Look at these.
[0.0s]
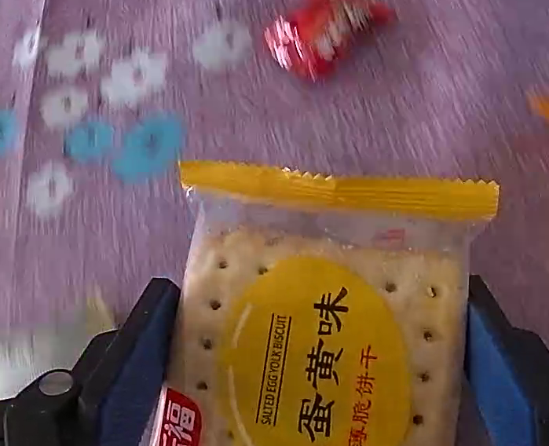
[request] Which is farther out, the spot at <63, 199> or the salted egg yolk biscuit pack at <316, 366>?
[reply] The spot at <63, 199>.
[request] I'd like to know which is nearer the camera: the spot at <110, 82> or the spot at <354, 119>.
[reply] The spot at <354, 119>.
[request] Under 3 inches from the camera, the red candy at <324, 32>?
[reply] No.
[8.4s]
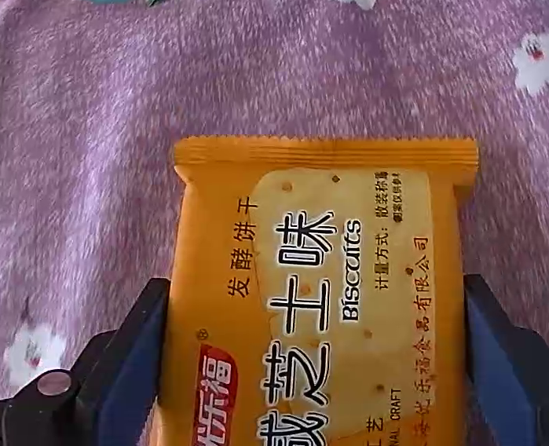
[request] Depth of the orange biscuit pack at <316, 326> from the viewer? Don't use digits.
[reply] Four inches.
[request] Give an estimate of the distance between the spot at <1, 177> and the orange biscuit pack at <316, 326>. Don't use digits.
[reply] Five inches.
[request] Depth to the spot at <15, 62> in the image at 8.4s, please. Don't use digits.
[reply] Seven inches.
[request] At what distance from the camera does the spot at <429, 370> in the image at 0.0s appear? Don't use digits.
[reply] Four inches.
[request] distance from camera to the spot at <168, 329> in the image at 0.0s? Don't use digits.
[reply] Four inches.
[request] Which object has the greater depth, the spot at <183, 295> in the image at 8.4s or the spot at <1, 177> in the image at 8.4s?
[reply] The spot at <1, 177> in the image at 8.4s.
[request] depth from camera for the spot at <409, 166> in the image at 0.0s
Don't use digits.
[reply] Five inches.
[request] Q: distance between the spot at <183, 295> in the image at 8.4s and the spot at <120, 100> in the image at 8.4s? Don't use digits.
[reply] Three inches.
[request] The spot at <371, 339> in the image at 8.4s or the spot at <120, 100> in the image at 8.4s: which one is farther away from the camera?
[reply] The spot at <120, 100> in the image at 8.4s.
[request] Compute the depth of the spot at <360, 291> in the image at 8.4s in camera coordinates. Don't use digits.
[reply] Four inches.
